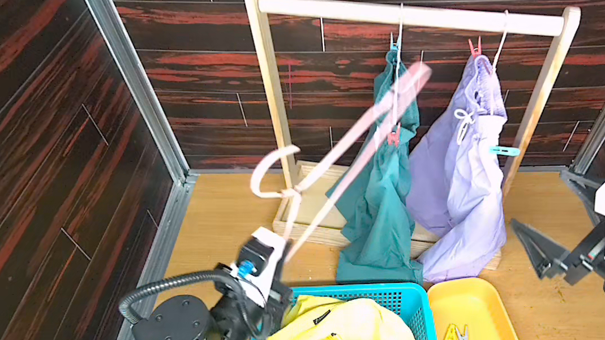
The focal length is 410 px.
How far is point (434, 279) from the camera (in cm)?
97.6
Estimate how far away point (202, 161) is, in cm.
124.2
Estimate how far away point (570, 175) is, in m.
0.52
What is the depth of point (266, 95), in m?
0.85
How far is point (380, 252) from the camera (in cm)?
85.6
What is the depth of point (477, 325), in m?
0.92
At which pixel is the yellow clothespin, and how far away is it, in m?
(451, 338), 0.894 m
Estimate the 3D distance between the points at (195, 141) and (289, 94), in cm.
32.9
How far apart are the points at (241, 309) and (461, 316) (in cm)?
60.3
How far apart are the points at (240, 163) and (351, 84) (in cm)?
44.2
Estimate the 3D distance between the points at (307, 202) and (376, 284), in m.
0.37
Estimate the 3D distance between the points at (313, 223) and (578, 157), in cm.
94.4
